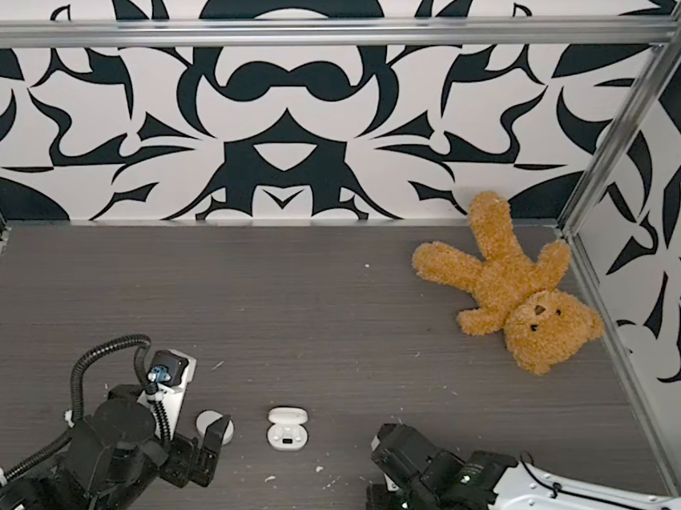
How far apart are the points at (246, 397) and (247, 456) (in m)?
0.11
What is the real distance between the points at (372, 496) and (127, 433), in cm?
38.2
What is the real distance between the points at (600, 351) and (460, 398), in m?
0.28
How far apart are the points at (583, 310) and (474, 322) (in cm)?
17.1
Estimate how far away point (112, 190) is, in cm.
122.2
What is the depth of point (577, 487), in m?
0.56
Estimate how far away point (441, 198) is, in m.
1.25
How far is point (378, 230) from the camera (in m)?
1.27
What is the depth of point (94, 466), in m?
0.51
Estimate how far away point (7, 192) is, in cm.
122.1
